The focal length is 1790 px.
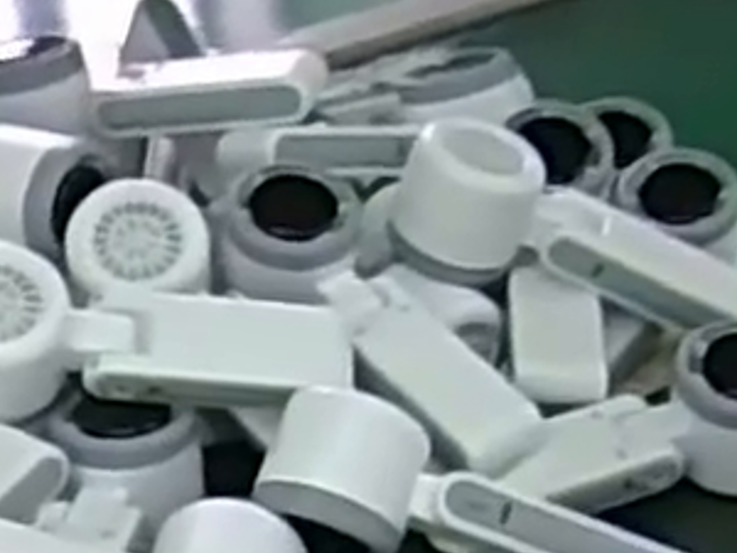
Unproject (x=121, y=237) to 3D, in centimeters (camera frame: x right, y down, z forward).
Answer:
(-10.0, -1.6, 72.7)

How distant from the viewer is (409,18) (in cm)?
111.5

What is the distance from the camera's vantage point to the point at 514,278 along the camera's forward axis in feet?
2.577

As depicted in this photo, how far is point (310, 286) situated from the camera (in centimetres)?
74.6

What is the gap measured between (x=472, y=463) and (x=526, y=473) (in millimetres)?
24

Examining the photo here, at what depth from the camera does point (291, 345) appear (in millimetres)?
703

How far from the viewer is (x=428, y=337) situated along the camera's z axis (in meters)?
0.730

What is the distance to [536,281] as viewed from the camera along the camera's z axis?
2.565 feet

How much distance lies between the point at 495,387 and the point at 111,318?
0.154 m

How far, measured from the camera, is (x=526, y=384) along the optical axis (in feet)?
2.420

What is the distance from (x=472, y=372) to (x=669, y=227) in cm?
15.8

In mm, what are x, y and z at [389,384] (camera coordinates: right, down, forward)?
(8, 43, 702)

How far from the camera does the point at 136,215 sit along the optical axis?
2.385 feet

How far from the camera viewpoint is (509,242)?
2.534ft

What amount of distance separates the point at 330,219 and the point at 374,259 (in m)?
0.043

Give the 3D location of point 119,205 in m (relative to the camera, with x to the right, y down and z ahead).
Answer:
(-0.101, -0.029, 0.727)
